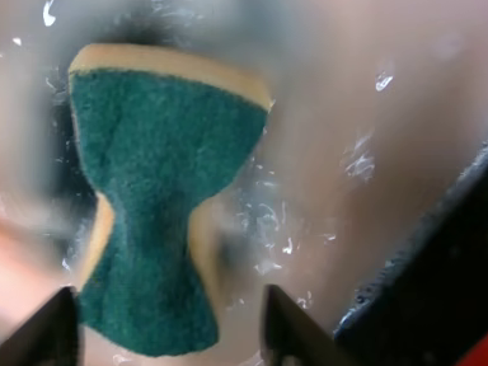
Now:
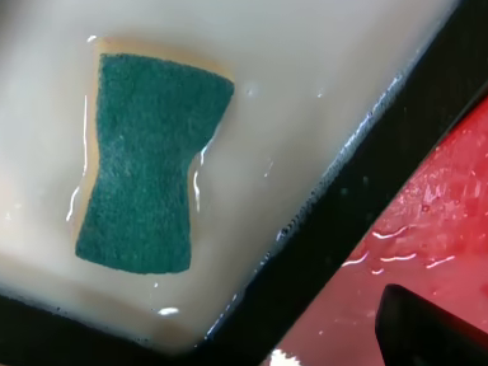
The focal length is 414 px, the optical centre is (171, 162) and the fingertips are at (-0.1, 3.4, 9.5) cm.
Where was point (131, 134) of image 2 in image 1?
[120, 177]
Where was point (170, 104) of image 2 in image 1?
[171, 138]
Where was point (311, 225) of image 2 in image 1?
[403, 295]
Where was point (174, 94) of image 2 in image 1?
[176, 124]
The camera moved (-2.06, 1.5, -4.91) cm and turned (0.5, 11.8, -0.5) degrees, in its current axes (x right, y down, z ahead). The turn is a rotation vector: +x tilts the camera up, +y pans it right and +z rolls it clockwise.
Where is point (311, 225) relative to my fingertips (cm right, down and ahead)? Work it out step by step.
Match in image 1: (403, 295)
Lens distortion: small
Without the rotation = (403, 295) rotated by (-0.5, -11.8, 0.5) degrees = (301, 289)
Shift in y = 289 - 225 = 64 px
Pixels from centre = 289 - 162 = 127 px
Depth = (focal length * move down - pixels from centre * move ahead) / shift = (414 * 1.5 - 127 * (-4.91)) / 64 = (621 - (-623.57)) / 64 = 1244.57 / 64 = 19.4 cm
Right of the camera = (x - centre x) * depth / focal length = (311 - 171) * 19.4 / 414 = 6.6 cm
Down from the camera = (y - centre y) * depth / focal length = (225 - 162) * 19.4 / 414 = 3.0 cm
Offset = (right, down, depth) - fingertips = (6.6, 3.0, 19.4) - (-0.1, 3.4, 9.5) = (6.7, -0.4, 9.9) cm
Between the fingers? no
